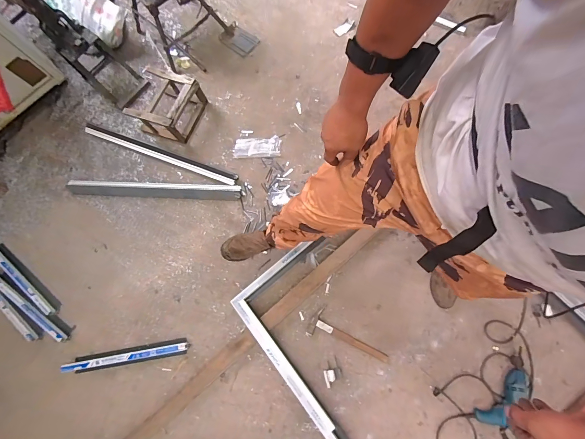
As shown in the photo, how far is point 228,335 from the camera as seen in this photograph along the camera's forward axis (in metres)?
1.224

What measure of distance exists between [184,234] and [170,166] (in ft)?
1.110

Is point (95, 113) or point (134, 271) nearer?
point (134, 271)

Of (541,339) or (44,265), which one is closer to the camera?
(541,339)

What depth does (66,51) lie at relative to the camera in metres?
1.324

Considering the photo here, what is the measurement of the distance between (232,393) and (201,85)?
1.378m

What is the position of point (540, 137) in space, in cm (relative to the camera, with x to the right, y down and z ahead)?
(16.1, -5.3, 19.5)

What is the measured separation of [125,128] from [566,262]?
167.4 cm

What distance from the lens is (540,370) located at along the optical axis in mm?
1083

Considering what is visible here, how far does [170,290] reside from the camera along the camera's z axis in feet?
4.260

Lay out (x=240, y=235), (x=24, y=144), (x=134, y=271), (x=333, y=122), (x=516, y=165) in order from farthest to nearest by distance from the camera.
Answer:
1. (x=24, y=144)
2. (x=134, y=271)
3. (x=240, y=235)
4. (x=333, y=122)
5. (x=516, y=165)

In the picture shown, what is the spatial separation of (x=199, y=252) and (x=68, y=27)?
1100 mm

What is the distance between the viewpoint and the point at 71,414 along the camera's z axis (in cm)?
117.4

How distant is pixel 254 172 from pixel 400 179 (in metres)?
0.955

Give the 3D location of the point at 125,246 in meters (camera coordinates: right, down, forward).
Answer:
(-0.746, 0.120, 1.349)

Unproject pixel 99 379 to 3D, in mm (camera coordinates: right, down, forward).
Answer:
(-767, 635, 1197)

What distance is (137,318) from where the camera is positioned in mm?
1273

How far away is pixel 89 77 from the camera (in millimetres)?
1436

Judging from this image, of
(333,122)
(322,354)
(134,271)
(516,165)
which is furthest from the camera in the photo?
(134,271)

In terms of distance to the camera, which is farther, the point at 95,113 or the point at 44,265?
the point at 95,113

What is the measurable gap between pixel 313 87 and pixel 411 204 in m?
1.094

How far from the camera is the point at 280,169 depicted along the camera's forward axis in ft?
4.546

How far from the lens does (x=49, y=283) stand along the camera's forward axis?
51.66 inches
